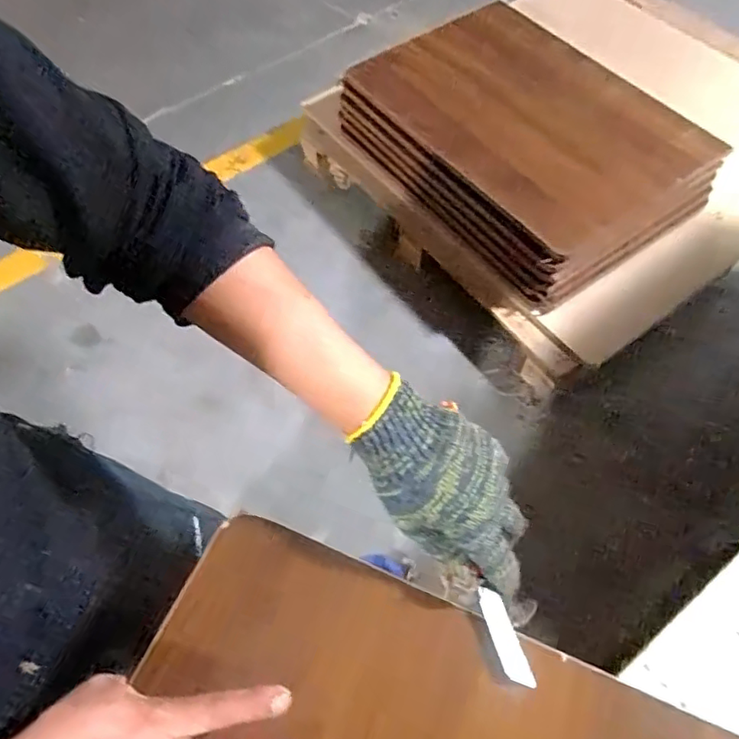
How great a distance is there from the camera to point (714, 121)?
180.3 cm

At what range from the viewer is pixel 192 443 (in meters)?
1.390

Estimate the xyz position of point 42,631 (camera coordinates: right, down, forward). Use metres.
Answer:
(-0.235, 0.188, 0.420)

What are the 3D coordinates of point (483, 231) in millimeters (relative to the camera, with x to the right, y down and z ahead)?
(258, -313, 1329)

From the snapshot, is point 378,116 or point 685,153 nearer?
point 685,153

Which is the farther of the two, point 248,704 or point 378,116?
point 378,116

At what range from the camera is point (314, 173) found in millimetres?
1691

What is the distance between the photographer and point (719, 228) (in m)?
1.428

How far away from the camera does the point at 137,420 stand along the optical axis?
1.410 meters

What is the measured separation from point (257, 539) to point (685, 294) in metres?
1.606

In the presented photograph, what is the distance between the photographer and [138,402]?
55.94 inches

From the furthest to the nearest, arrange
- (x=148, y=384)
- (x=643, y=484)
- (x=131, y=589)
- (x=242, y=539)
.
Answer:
(x=148, y=384)
(x=643, y=484)
(x=131, y=589)
(x=242, y=539)

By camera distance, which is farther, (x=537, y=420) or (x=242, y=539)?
(x=537, y=420)

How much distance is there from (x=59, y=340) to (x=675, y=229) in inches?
60.78

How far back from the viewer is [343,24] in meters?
1.953

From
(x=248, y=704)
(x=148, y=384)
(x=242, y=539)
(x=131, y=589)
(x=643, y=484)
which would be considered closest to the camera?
(x=248, y=704)

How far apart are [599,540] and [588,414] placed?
0.271 meters

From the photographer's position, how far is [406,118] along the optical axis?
1400mm

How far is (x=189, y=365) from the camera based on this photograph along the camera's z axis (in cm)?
143.0

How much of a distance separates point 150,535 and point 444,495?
0.315 m

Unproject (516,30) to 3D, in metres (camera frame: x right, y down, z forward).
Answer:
(0.382, -0.879, 1.521)

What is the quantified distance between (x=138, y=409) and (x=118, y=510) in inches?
37.67

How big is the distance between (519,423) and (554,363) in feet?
0.541
